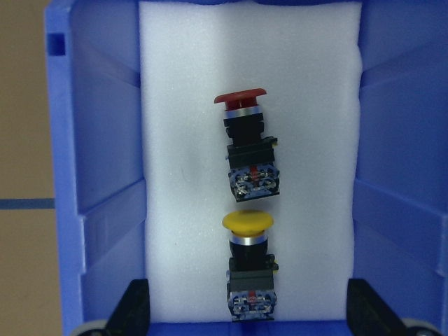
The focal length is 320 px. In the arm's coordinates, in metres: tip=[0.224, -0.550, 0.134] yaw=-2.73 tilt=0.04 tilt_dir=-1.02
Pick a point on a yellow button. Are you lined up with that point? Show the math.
Yellow button: pixel (246, 223)
Going straight down, the gripper lands at: (244, 240)
Error right in the picture ≈ 0.002 m
Error up in the picture ≈ 0.012 m
Picture right, in the arm's axes = (cos(yaw), sin(yaw)) = (cos(-2.73), sin(-2.73)) = (-0.916, -0.400)
Picture up, in the arm's axes = (-sin(yaw), cos(yaw)) = (0.400, -0.916)
Move = error right × picture right + error up × picture up = 0.002 × (-0.916, -0.400) + 0.012 × (0.400, -0.916) = (0.003, -0.012) m
New position = tip + move = (0.224, -0.550) + (0.003, -0.012) = (0.227, -0.562) m
Length of the move = √(0.003² + (-0.012)²) = 0.012 m
Lined up (within 0.02 m)? 0.012 < 0.02, so yes
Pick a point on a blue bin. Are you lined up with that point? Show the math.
Blue bin: pixel (400, 196)
Going straight down, the gripper lands at: (244, 240)
Error right in the picture ≈ 0.094 m
Error up in the picture ≈ 0.036 m
Picture right, in the arm's axes = (cos(yaw), sin(yaw)) = (cos(-2.73), sin(-2.73)) = (-0.916, -0.400)
Picture up, in the arm's axes = (-sin(yaw), cos(yaw)) = (0.400, -0.916)
Move = error right × picture right + error up × picture up = 0.094 × (-0.916, -0.400) + 0.036 × (0.400, -0.916) = (-0.072, -0.071) m
New position = tip + move = (0.224, -0.550) + (-0.072, -0.071) = (0.152, -0.621) m
Length of the move = √((-0.072)² + (-0.071)²) = 0.101 m
Lined up (within 0.02 m)? 0.101 ≥ 0.02, so no
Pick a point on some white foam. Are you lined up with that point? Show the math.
White foam: pixel (204, 52)
Going straight down, the gripper lands at: (244, 240)
Error right in the picture ≈ -0.026 m
Error up in the picture ≈ 0.142 m
Picture right, in the arm's axes = (cos(yaw), sin(yaw)) = (cos(-2.73), sin(-2.73)) = (-0.916, -0.400)
Picture up, in the arm's axes = (-sin(yaw), cos(yaw)) = (0.400, -0.916)
Move = error right × picture right + error up × picture up = -0.026 × (-0.916, -0.400) + 0.142 × (0.400, -0.916) = (0.081, -0.120) m
New position = tip + move = (0.224, -0.550) + (0.081, -0.120) = (0.305, -0.670) m
Length of the move = √(0.081² + (-0.120)²) = 0.145 m
Lined up (within 0.02 m)? 0.145 ≥ 0.02, so no
